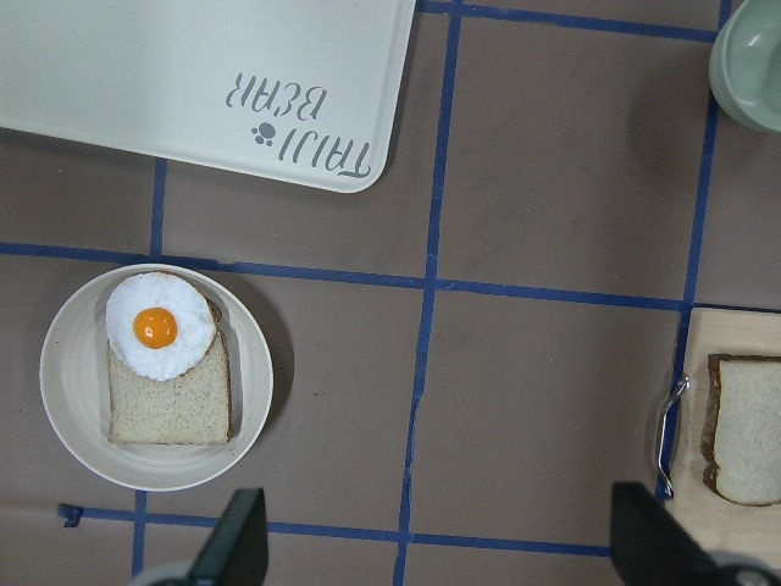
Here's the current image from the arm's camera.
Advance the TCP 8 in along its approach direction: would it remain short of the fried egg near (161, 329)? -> yes
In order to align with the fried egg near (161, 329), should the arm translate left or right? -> left
